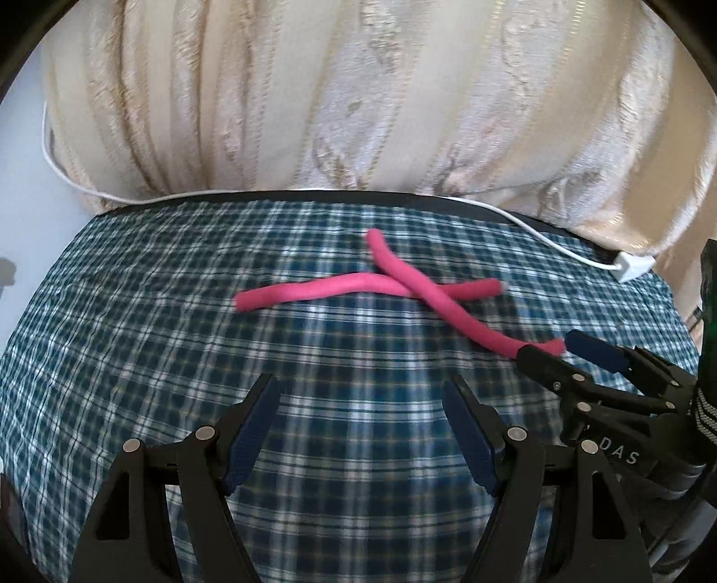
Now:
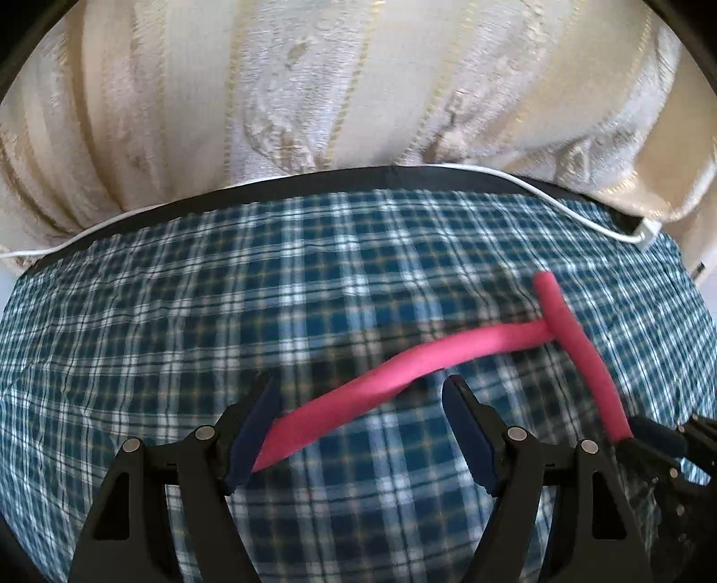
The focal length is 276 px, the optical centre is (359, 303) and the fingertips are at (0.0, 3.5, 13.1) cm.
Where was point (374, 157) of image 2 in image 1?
[398, 186]
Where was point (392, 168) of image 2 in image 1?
[409, 195]
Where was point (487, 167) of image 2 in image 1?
[483, 203]
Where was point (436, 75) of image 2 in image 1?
[442, 131]
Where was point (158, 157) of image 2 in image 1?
[250, 157]
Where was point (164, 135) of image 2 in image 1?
[258, 143]
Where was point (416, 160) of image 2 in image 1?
[428, 191]
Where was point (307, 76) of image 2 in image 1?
[359, 123]
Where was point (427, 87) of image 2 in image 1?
[435, 139]
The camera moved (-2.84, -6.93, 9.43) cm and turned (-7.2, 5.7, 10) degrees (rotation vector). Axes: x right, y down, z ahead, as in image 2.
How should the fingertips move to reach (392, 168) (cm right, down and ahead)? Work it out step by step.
Same point in image 1: (409, 195)
Lens distortion: small
Without the rotation = (409, 195) rotated by (7.2, -5.7, -10) degrees = (360, 149)
Disparity in x = 360 - 392 = -32 px
Pixels from centre = 360 - 359 = 1 px
Depth = (focal length · move right - pixels from centre · move ahead) / disparity = (276 · (-2.84) - 1 · 9.43) / (-32) = (-783.84 - 9.43) / (-32) = -793.27 / (-32) = 24.8 cm
Right of the camera ≈ 3.2 cm
Down from the camera ≈ -13.3 cm
From the fingertips = (right, down, depth) - fingertips = (3.2, -13.3, 24.8) - (0.0, 3.5, 13.1) = (3.2, -16.8, 11.7) cm
Would closing now pinch that exact spot? no
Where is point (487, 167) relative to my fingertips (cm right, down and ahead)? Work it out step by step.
Same point in image 1: (483, 203)
Lens distortion: too large to triangulate
Estimated depth ≈ 25.9 cm
Right of the camera ≈ 14.3 cm
Down from the camera ≈ -15.2 cm
From the fingertips = (right, down, depth) - fingertips = (14.3, -15.2, 25.9) - (0.0, 3.5, 13.1) = (14.3, -18.7, 12.8) cm
Would closing now pinch that exact spot? no
